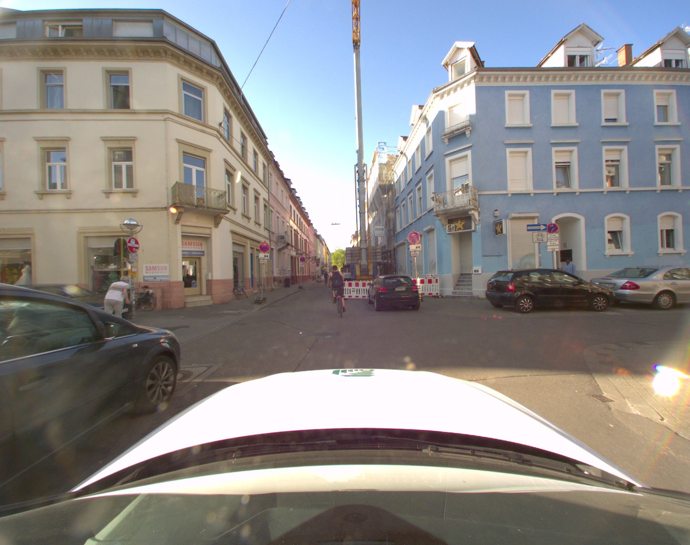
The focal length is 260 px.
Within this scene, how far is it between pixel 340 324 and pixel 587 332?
5833 millimetres

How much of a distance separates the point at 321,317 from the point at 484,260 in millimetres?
8753

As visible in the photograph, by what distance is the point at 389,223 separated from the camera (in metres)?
29.1

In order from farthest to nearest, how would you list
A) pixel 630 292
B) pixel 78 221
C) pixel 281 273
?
pixel 281 273, pixel 78 221, pixel 630 292

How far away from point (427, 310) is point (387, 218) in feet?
68.8

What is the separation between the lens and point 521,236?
12703 mm

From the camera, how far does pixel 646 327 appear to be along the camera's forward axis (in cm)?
591

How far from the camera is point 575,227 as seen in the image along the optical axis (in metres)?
13.2

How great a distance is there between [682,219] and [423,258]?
12.7 m

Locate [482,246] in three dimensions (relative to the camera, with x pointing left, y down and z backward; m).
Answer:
(-6.52, -1.21, -12.67)

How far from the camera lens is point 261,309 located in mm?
12635

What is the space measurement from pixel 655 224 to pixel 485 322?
44.7 ft

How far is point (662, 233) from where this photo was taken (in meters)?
13.2

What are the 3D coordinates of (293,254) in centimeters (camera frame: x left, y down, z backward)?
(772, -220, -3526)

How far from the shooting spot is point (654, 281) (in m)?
8.51

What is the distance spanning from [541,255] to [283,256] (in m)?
23.3

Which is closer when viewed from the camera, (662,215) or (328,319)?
(328,319)

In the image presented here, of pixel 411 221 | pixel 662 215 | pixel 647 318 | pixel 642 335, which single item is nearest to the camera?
pixel 642 335

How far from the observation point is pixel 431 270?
15.7 meters

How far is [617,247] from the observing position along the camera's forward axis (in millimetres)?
13455

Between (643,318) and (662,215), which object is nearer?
(643,318)

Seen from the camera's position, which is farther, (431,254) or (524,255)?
(431,254)

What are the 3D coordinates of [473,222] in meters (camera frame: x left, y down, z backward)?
(-6.12, -2.39, -12.78)
